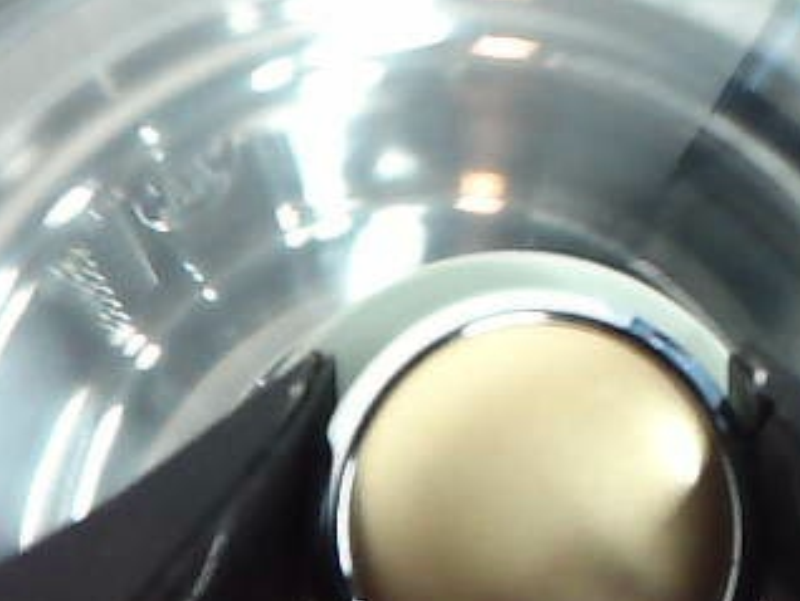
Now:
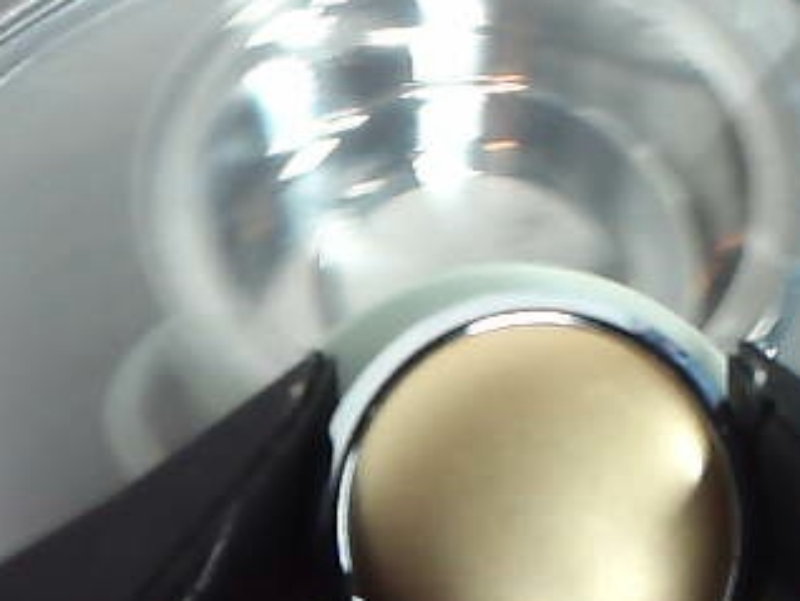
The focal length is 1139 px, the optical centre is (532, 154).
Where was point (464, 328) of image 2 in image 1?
moved
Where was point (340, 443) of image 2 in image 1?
moved
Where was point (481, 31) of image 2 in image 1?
out of view
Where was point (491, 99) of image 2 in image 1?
out of view
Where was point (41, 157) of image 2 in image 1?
out of view
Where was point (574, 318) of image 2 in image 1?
moved
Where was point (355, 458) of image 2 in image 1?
moved
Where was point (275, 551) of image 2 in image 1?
on the gripper
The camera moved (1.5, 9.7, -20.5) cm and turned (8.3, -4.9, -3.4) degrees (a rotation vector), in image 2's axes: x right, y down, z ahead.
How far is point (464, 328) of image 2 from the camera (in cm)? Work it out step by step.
In image 1: it moved, so can't triangulate
Depth ≈ 11.3 cm
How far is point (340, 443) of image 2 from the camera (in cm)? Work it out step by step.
In image 1: it moved, so can't triangulate
Depth ≈ 11.0 cm
